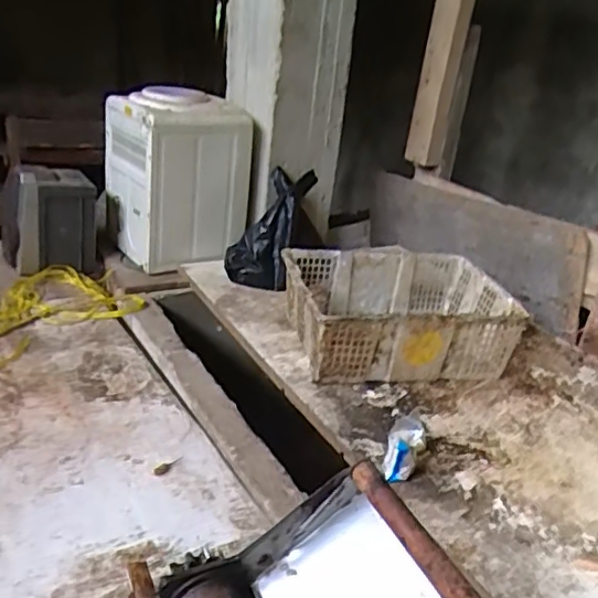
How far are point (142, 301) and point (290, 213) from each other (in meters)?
0.441

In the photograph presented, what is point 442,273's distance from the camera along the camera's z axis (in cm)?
158.2

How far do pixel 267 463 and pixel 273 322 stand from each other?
17.81 inches

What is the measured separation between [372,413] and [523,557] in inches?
14.99

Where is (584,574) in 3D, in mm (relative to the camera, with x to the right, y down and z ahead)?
(404, 390, 898)

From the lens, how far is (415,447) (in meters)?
1.065

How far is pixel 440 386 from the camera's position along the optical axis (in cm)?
133.0

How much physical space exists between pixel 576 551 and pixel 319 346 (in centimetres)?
55.4

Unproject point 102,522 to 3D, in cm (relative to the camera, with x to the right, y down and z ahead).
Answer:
(-28.6, 32.4, 91.8)

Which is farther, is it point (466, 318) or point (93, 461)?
point (466, 318)

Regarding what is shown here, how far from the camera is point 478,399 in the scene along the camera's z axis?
1.297 metres

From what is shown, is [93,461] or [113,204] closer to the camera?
[93,461]

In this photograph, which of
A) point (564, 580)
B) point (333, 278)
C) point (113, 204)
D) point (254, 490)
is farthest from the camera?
point (113, 204)

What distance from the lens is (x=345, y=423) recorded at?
1.168 meters

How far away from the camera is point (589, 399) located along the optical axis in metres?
1.342

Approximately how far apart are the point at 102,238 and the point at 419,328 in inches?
45.67

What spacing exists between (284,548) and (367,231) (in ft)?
5.746

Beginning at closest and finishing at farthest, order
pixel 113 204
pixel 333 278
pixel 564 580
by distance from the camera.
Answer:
pixel 564 580 < pixel 333 278 < pixel 113 204

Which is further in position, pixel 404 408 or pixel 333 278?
pixel 333 278

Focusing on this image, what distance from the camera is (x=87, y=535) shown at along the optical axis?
0.894 m

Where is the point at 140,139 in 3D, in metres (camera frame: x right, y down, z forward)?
(-0.403, -0.406, 1.611)

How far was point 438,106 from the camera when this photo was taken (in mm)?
1946

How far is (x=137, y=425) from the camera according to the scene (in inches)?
44.98
